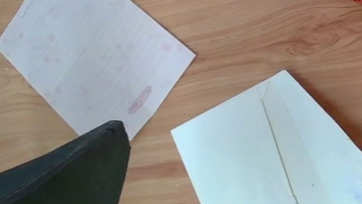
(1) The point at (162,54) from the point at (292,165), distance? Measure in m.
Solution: 0.165 m.
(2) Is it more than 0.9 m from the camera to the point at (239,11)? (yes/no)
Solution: No.
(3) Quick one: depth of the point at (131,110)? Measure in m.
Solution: 0.439 m.
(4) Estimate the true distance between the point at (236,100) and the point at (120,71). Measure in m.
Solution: 0.127 m.
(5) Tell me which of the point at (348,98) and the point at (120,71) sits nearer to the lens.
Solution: The point at (348,98).
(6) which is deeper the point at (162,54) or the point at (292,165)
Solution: The point at (162,54).
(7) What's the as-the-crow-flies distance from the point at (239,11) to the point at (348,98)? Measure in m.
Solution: 0.129 m.
